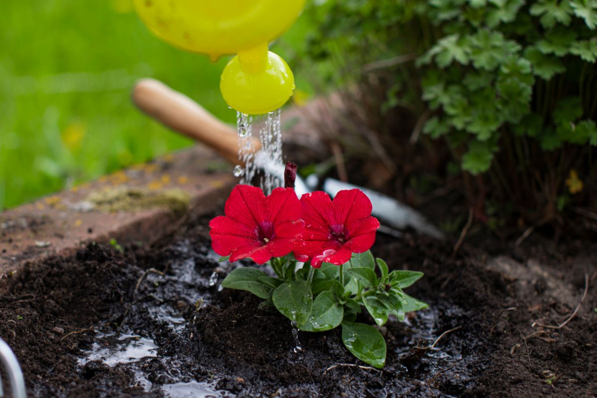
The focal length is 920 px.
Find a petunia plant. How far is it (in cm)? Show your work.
Pixel: (315, 262)
Endpoints: (226, 203), (403, 319)
Size in the image = sqrt((403 - 226)^2 + (319 - 203)^2) = 212 px
Real size: about 14.0 cm
Depth = focal length * real size / size in the image = 920 * 14.0 / 212 = 60.8 cm
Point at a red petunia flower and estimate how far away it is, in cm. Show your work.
Pixel: (257, 224)
Endpoints: (212, 240), (301, 209)
Size in the image = sqrt((301 - 212)^2 + (240 - 209)^2) = 94 px
Real size: about 6.2 cm
Depth = focal length * real size / size in the image = 920 * 6.2 / 94 = 60.7 cm
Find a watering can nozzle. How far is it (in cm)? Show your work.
Pixel: (256, 81)
Endpoints: (220, 87), (293, 76)
Size in the image = sqrt((293 - 220)^2 + (87 - 76)^2) = 74 px
Real size: about 4.8 cm
Depth = focal length * real size / size in the image = 920 * 4.8 / 74 = 59.7 cm
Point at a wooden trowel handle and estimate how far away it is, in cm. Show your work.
Pixel: (187, 118)
Endpoints: (134, 87), (256, 150)
Size in the image = sqrt((256 - 134)^2 + (150 - 87)^2) = 137 px
Real size: about 13.3 cm
Depth = focal length * real size / size in the image = 920 * 13.3 / 137 = 89.3 cm
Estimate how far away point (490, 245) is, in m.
0.793
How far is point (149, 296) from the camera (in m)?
0.678
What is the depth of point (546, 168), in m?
0.801
